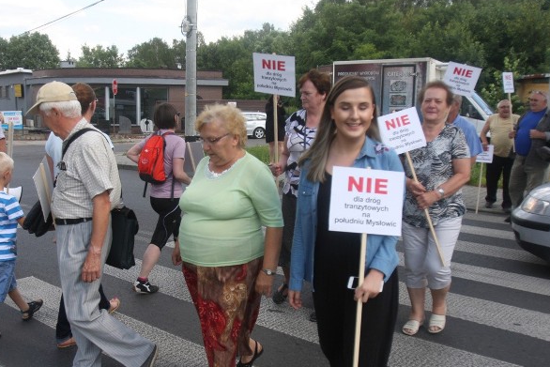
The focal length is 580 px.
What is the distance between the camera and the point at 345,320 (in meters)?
2.74

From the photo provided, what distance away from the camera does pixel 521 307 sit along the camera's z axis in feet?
17.2

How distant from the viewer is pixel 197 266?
10.2ft

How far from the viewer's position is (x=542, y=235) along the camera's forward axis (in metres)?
6.15

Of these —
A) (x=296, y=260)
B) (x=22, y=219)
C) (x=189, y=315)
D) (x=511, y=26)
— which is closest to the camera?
(x=296, y=260)

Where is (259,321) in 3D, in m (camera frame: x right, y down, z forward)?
(-0.13, 1.17, 4.84)

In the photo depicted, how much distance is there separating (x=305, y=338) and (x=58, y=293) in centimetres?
256

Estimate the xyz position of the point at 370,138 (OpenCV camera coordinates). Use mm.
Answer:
(468, -220, 2886)

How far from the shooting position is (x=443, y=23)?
3730 centimetres

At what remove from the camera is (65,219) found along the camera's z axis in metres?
3.36

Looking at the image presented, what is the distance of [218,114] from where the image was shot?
3056 mm

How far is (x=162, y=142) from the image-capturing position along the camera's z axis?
5387mm

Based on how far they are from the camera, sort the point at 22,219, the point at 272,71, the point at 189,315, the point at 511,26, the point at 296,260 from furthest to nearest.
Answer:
the point at 511,26 → the point at 272,71 → the point at 189,315 → the point at 22,219 → the point at 296,260

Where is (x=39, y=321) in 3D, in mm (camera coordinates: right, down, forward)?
(-2019, 1184, 4785)

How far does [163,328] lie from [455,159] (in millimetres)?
2672

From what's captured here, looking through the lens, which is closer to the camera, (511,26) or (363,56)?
(511,26)

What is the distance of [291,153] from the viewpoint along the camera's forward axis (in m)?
4.84

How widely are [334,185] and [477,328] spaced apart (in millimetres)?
2726

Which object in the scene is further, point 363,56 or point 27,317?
point 363,56

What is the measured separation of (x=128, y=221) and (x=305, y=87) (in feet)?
5.92

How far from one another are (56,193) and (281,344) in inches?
80.9

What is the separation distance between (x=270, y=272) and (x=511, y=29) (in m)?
26.9

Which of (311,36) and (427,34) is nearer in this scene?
(427,34)
